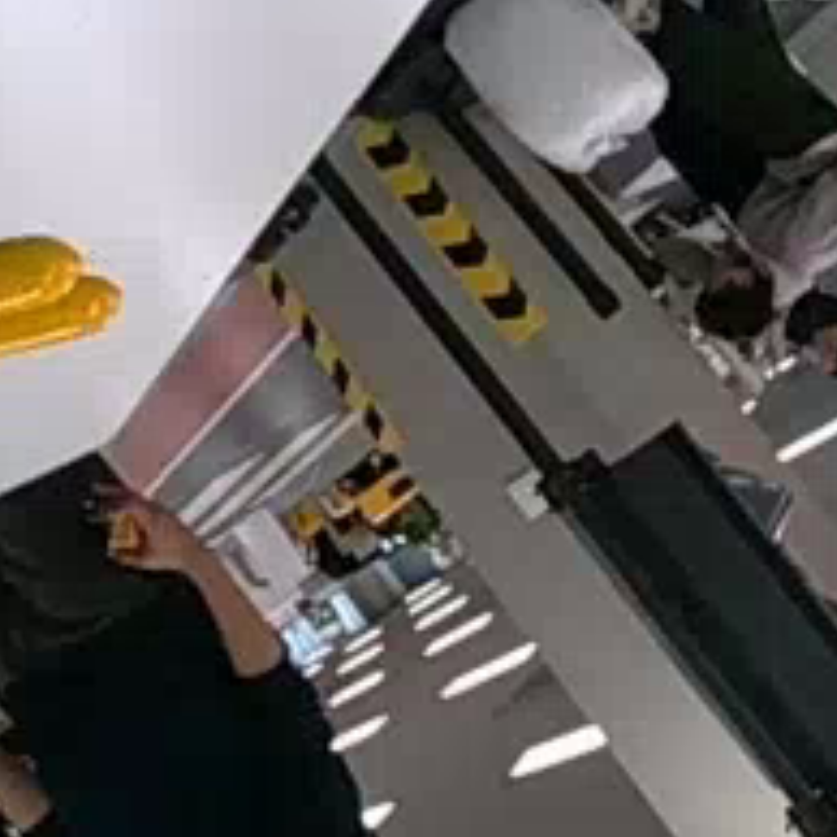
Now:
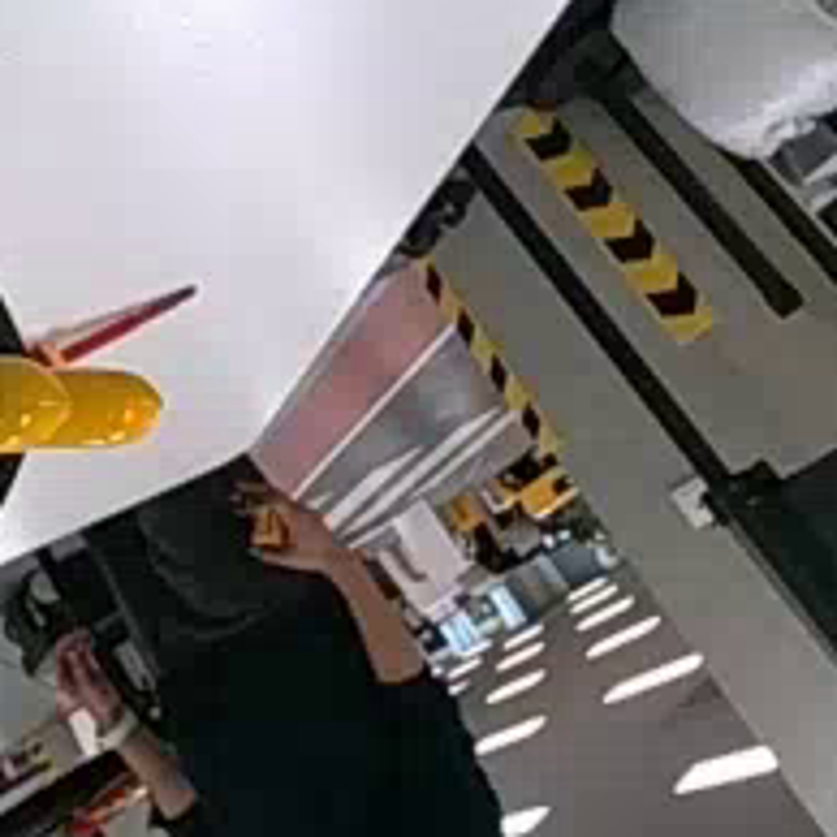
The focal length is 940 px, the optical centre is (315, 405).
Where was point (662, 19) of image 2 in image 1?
[492, 38]
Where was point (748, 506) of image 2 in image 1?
[580, 493]
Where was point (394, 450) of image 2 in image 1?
[236, 458]
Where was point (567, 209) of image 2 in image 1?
[406, 216]
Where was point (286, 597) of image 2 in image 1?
[142, 598]
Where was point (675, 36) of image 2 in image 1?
[504, 55]
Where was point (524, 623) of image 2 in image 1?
[363, 626]
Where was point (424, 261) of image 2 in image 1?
[269, 265]
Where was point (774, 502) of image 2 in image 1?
[602, 488]
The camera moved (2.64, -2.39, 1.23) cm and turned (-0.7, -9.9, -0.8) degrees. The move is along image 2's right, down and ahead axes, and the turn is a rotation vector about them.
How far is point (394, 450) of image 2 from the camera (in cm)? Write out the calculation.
In image 1: (236, 458)
Lens distortion: small
Without the rotation = (236, 458) rotated by (0.7, 9.9, 0.8) degrees = (398, 447)
Parallax in x = 398 - 394 = 4 px, too small to triangulate
Estimated depth: about 651.5 cm
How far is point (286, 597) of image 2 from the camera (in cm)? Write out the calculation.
In image 1: (142, 598)
Lens distortion: small
Without the rotation = (142, 598) rotated by (0.7, 9.9, 0.8) degrees = (304, 582)
Parallax in x = 304 - 286 = 18 px
Pixels from centre = 304 - 315 = -11 px
Depth = (focal length * move right - pixels from centre * move ahead) / parallax = (940 * 2.64 - (-11) * 1.23) / 18 = (2481.6 - (-13.53)) / 18 = 2495.13 / 18 = 138.6 cm
